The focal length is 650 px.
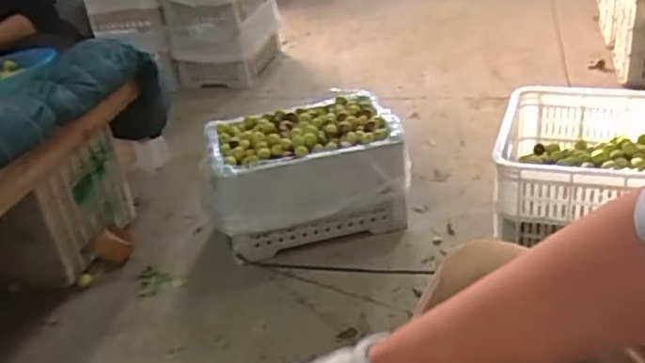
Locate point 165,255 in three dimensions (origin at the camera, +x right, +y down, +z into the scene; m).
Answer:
(-0.368, 0.173, 1.526)

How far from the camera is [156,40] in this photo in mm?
2371

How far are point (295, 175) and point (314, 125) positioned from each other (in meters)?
0.15

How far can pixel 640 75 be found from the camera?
2074mm

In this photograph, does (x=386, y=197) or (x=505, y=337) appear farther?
(x=386, y=197)

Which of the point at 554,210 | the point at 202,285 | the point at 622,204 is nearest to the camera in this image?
the point at 622,204

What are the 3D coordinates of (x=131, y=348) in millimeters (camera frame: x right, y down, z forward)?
(-373, 325, 1266)

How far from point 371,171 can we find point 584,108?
47.2 cm

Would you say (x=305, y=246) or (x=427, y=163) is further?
(x=427, y=163)

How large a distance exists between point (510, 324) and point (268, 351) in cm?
83.0

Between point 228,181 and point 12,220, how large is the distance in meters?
0.48

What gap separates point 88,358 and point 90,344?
0.04 meters

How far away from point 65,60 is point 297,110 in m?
0.53

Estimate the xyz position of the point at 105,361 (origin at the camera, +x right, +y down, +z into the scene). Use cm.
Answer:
(-41.5, 34.5, 124.6)

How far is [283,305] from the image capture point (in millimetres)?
1347

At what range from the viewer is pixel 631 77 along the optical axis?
82.26 inches

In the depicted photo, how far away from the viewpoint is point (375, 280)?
1.36 meters

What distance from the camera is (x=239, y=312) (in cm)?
132.7

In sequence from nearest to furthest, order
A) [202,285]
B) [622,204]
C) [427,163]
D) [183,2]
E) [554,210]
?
[622,204]
[554,210]
[202,285]
[427,163]
[183,2]

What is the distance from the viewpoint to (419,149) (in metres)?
1.82

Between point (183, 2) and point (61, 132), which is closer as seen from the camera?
point (61, 132)

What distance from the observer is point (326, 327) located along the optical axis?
1.27m

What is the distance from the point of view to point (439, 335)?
1.566 feet
